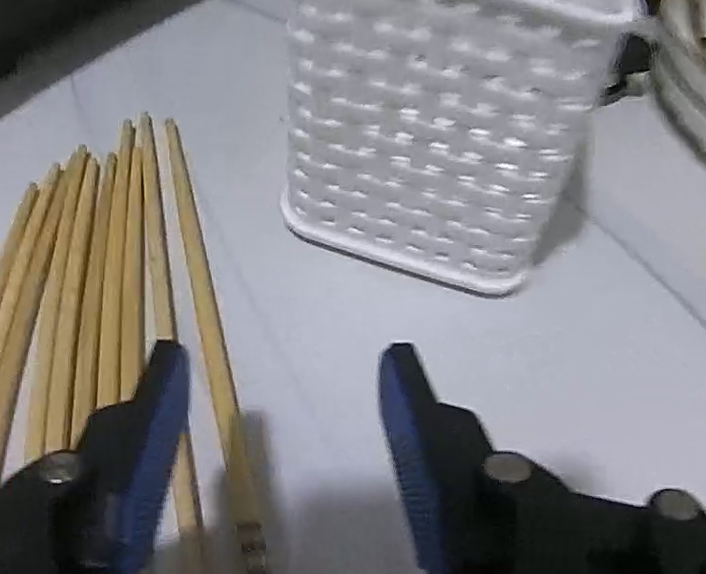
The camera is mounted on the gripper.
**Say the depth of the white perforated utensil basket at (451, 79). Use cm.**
Somewhere near 15.0 cm.

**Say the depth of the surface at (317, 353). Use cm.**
Somewhere near 19.7 cm.

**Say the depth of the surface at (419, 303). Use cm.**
Somewhere near 21.2 cm.

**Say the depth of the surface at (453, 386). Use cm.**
Somewhere near 19.4 cm.

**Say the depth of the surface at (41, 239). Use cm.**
Somewhere near 20.7 cm.

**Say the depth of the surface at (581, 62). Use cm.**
Somewhere near 13.5 cm.

